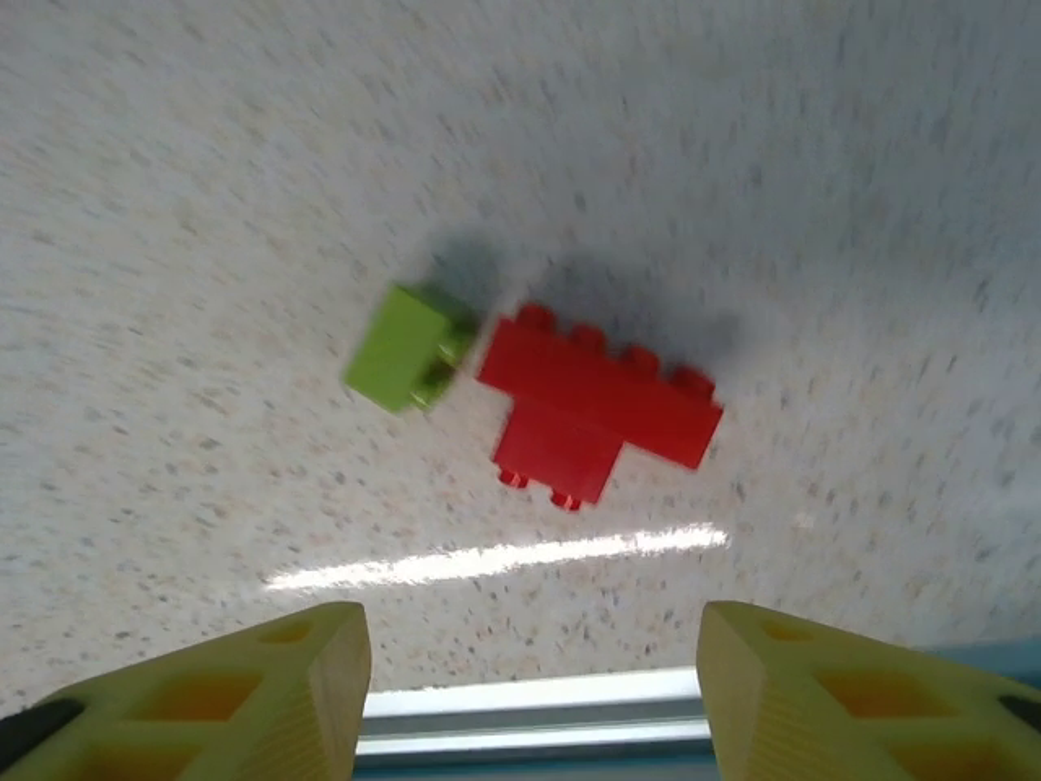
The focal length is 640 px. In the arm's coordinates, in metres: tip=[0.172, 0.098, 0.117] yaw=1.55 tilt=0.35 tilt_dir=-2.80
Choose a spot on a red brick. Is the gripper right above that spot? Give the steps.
Red brick: pixel (596, 397)
Where the gripper would land: (569, 485)
Gap right in the image ~ 0.006 m
Gap up in the image ~ 0.024 m
Image right, in the arm's axes = (cos(yaw), sin(yaw)) = (cos(1.55), sin(1.55)) = (0.021, 1.000)
Image up, in the arm's axes = (-sin(yaw), cos(yaw)) = (-1.000, 0.021)
Move = gap right * image right + gap up * image up = 0.006 * (0.021, 1.000) + 0.024 * (-1.000, 0.021) = (-0.024, 0.007) m
Target = tip + move = (0.172, 0.098) + (-0.024, 0.007) = (0.148, 0.105) m
Length of the move = sqrt((-0.024)**2 + 0.007**2) = 0.025 m
Lined up (within 0.02 m)? 0.025 >= 0.02, so no
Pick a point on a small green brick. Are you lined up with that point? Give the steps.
Small green brick: pixel (405, 349)
Where the gripper would land: (569, 485)
Gap right in the image ~ -0.044 m
Gap up in the image ~ 0.037 m
Image right, in the arm's axes = (cos(yaw), sin(yaw)) = (cos(1.55), sin(1.55)) = (0.021, 1.000)
Image up, in the arm's axes = (-sin(yaw), cos(yaw)) = (-1.000, 0.021)
Move = gap right * image right + gap up * image up = -0.044 * (0.021, 1.000) + 0.037 * (-1.000, 0.021) = (-0.038, -0.043) m
Target = tip + move = (0.172, 0.098) + (-0.038, -0.043) = (0.134, 0.055) m
Length of the move = sqrt((-0.038)**2 + (-0.043)**2) = 0.057 m
Lined up (within 0.02 m)? 0.057 >= 0.02, so no
